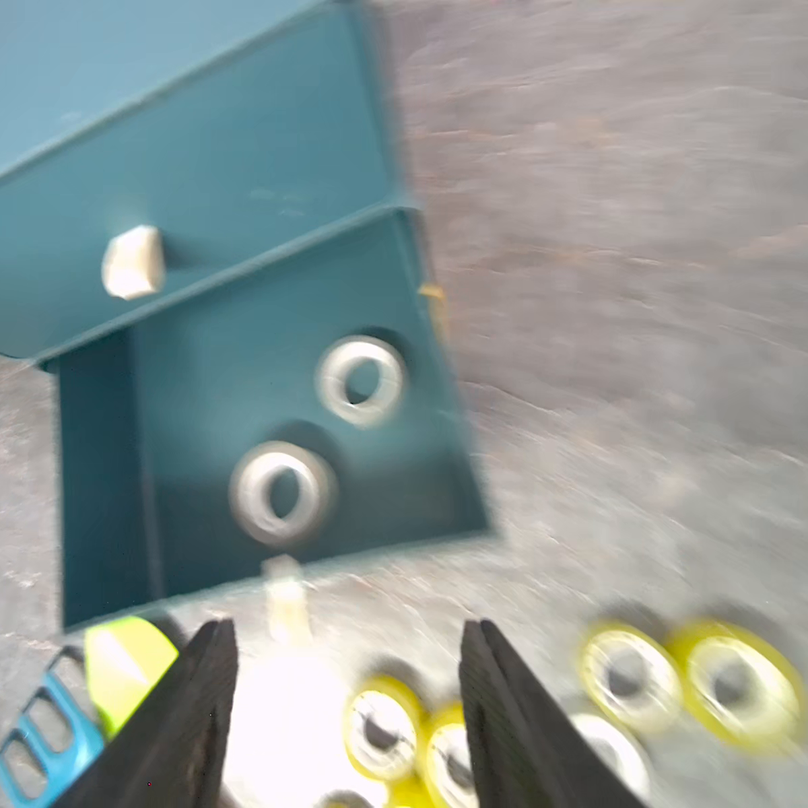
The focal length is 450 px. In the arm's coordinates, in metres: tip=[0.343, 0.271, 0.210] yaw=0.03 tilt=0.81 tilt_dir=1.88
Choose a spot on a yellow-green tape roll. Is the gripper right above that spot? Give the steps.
Yellow-green tape roll: pixel (746, 697)
Going straight down, the gripper lands at: (434, 583)
Offset right in the picture ≈ 0.152 m
Offset up in the picture ≈ -0.047 m
Picture right, in the arm's axes = (cos(yaw), sin(yaw)) = (cos(0.03), sin(0.03)) = (1.000, 0.030)
Picture up, in the arm's axes = (-sin(yaw), cos(yaw)) = (-0.030, 1.000)
Move = offset right × picture right + offset up × picture up = 0.152 × (1.000, 0.030) + (-0.047) × (-0.030, 1.000) = (0.153, -0.042) m
New position = tip + move = (0.343, 0.271) + (0.153, -0.042) = (0.496, 0.229) m
Length of the move = √(0.153² + (-0.042)²) = 0.159 m
Lined up (within 0.02 m)? 0.159 ≥ 0.02, so no
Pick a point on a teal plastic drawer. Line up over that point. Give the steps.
Teal plastic drawer: pixel (194, 385)
Going straight down, the gripper lands at: (434, 583)
Offset right in the picture ≈ -0.124 m
Offset up in the picture ≈ 0.103 m
Picture right, in the arm's axes = (cos(yaw), sin(yaw)) = (cos(0.03), sin(0.03)) = (1.000, 0.030)
Picture up, in the arm's axes = (-sin(yaw), cos(yaw)) = (-0.030, 1.000)
Move = offset right × picture right + offset up × picture up = -0.124 × (1.000, 0.030) + 0.103 × (-0.030, 1.000) = (-0.127, 0.099) m
New position = tip + move = (0.343, 0.271) + (-0.127, 0.099) = (0.216, 0.370) m
Length of the move = √((-0.127)² + 0.099²) = 0.161 m
Already lined up (within 0.02 m)? 0.161 ≥ 0.02, so no
